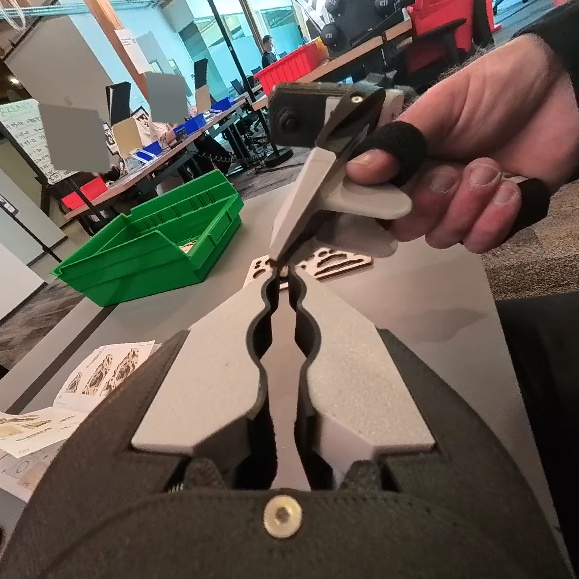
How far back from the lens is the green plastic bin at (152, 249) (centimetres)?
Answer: 43.7 cm
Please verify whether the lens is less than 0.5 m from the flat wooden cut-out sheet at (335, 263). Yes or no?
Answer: yes
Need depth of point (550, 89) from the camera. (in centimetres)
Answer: 16.1 cm
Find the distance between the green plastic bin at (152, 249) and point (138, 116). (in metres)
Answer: 3.265 m
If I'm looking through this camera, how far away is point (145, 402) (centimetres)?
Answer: 7.1 cm
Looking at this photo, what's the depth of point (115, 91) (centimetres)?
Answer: 218.9 cm
